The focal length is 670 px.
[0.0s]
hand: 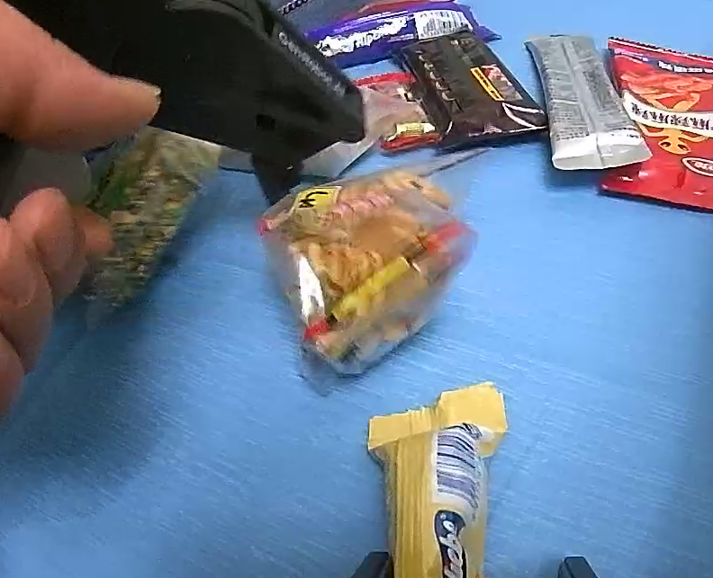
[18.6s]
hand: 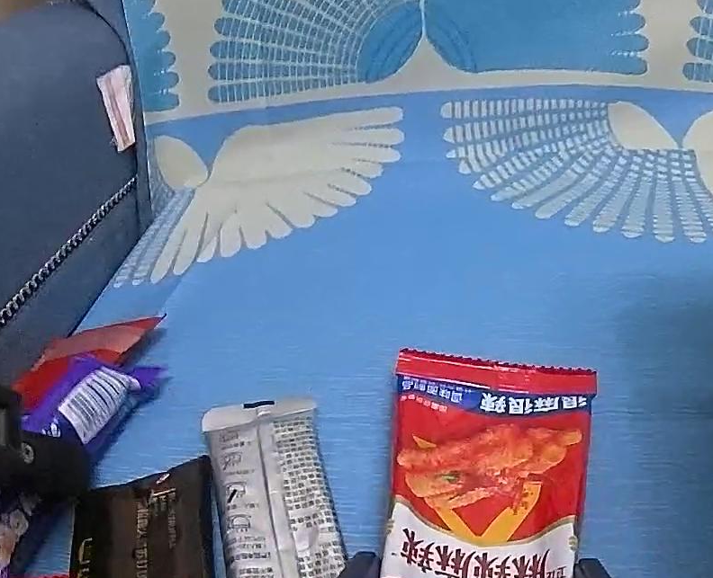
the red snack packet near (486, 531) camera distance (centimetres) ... 14.0
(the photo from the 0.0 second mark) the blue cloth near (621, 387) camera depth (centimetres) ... 19.6
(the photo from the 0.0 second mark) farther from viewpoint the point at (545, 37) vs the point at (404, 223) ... point at (545, 37)
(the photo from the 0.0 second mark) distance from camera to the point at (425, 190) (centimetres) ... 21.5
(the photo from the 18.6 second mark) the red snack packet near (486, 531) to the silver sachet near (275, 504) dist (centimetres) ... 7.0
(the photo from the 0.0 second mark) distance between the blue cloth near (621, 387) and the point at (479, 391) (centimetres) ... 4.7
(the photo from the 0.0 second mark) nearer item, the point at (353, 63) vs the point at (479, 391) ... point at (479, 391)
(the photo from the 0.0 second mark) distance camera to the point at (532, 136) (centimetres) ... 30.4
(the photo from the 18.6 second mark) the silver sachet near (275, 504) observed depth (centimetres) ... 18.5
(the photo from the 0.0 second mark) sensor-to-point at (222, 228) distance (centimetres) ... 29.9
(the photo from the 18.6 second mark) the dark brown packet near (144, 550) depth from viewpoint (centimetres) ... 17.5
